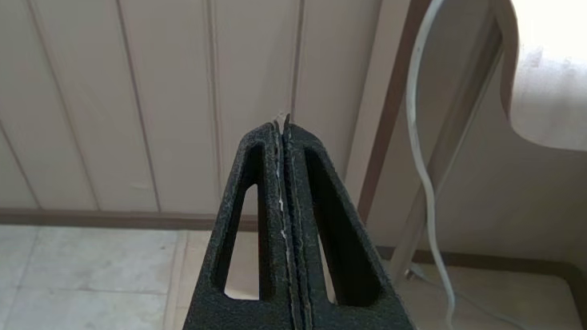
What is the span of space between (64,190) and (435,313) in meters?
0.71

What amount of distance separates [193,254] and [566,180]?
646 mm

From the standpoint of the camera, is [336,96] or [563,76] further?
[336,96]

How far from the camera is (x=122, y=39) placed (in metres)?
0.70

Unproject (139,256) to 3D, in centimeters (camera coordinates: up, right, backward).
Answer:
(-17.2, -29.1, -95.2)

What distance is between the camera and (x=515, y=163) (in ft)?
2.79

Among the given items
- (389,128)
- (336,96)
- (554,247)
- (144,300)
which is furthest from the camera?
(554,247)

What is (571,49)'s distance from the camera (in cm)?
29.3

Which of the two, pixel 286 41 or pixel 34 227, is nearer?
pixel 286 41

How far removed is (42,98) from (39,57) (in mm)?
81

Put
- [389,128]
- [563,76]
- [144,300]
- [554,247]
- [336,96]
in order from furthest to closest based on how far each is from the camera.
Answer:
1. [554,247]
2. [144,300]
3. [336,96]
4. [389,128]
5. [563,76]

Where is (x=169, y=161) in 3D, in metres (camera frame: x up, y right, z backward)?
(0.006, -0.216, -0.877)

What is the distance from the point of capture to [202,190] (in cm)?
93.6

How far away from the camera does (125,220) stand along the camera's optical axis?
0.98 metres

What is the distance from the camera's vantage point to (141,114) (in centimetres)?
79.7

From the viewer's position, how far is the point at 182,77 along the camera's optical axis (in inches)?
29.59

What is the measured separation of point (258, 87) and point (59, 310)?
1.713 ft

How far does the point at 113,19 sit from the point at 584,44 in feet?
1.85

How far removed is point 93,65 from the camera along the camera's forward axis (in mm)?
726

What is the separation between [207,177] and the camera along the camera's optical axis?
0.91 metres

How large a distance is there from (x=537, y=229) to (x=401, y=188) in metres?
0.29

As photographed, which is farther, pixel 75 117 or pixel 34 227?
pixel 34 227

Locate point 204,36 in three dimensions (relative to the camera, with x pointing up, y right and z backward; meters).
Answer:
(0.175, -0.124, -0.700)
